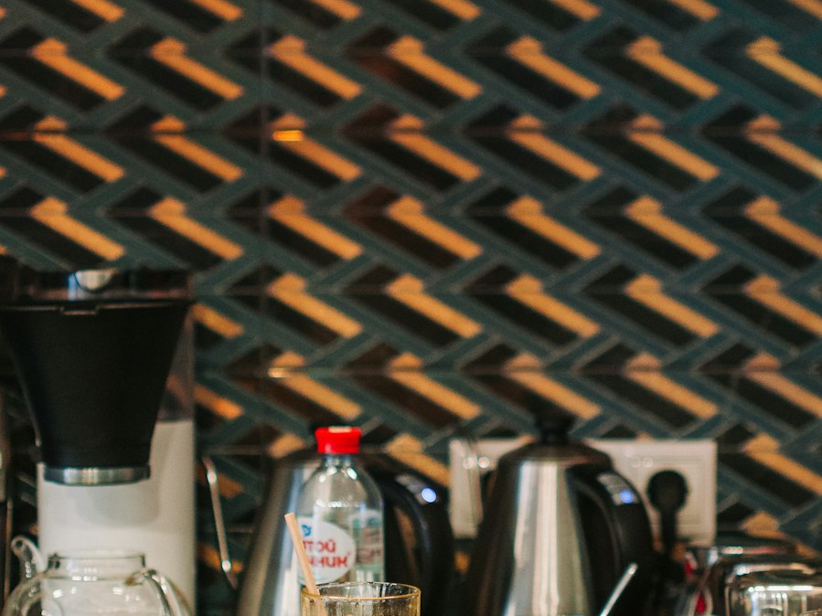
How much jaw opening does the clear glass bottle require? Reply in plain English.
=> The true width of the clear glass bottle is 7 centimetres.
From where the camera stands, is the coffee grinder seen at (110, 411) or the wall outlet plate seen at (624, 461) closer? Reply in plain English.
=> From the camera's viewpoint, the closer of the coffee grinder seen at (110, 411) and the wall outlet plate seen at (624, 461) is the coffee grinder.
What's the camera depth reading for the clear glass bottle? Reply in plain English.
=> Looking through the camera, the clear glass bottle is about 171 centimetres away.
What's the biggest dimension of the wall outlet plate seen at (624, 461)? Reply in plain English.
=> The real-world length of the wall outlet plate seen at (624, 461) comes to approximately 23 centimetres.
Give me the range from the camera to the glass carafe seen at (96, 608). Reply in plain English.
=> In camera coordinates, the glass carafe seen at (96, 608) has a depth of 168 centimetres.
